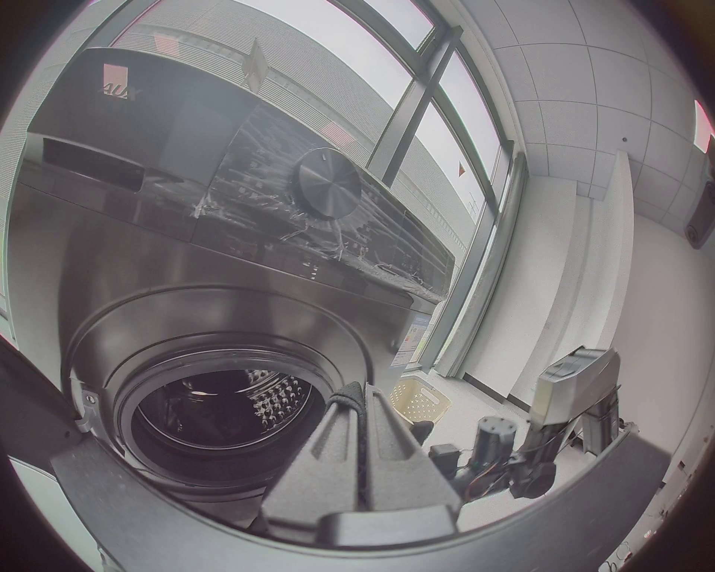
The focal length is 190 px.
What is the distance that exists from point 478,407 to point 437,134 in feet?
7.62

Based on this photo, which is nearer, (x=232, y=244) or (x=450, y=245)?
(x=232, y=244)

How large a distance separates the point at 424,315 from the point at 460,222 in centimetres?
159.9

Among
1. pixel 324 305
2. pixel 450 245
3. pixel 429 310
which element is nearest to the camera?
pixel 324 305

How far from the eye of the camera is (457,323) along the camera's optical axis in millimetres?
1922

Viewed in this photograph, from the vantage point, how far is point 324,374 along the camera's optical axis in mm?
242

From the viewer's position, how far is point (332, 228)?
6.49 inches

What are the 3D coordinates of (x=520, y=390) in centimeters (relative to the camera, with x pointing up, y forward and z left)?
(-125.6, 168.6, -196.0)

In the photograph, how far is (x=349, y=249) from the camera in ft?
0.59

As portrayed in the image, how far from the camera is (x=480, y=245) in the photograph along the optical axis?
1780mm

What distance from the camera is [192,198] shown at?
97 mm

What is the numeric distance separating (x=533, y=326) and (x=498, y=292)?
53.9 centimetres

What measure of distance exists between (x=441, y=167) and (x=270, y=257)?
1.49 metres

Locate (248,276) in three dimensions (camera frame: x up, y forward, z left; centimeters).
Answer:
(0.7, 14.3, 8.7)

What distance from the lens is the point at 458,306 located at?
72.06 inches

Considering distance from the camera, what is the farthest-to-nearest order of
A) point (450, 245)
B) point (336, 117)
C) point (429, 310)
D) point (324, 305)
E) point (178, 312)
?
point (450, 245), point (336, 117), point (429, 310), point (324, 305), point (178, 312)

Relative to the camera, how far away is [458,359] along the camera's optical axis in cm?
191.0

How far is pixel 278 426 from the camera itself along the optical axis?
34.3 cm

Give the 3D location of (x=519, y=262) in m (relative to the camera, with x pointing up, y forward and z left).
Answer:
(0.258, 1.767, -1.834)

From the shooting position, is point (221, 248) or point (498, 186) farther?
point (498, 186)

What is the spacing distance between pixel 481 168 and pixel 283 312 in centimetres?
202.5

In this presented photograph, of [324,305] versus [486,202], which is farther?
[486,202]

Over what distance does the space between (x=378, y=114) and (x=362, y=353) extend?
117.2 cm
